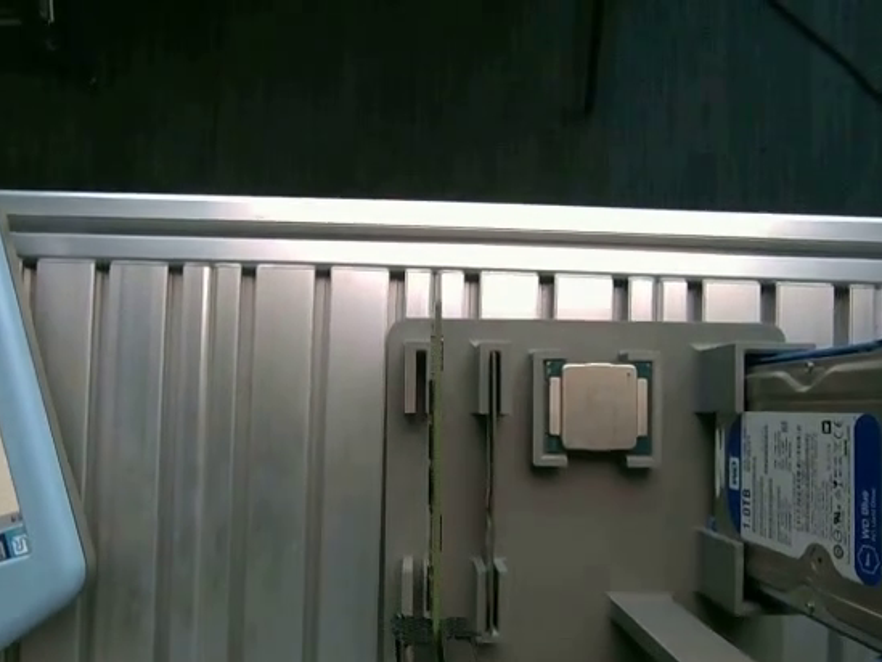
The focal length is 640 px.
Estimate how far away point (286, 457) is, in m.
0.335
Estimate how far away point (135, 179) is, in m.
1.165
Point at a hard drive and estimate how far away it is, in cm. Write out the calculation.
Pixel: (816, 458)
Endpoints: (817, 352), (817, 619)
Size in the image = 619 - 352 = 267 px
Real size ≈ 10.3 cm
Depth = focal length * real size / size in the image = 640 * 10.3 / 267 = 24.7 cm
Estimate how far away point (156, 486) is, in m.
0.335
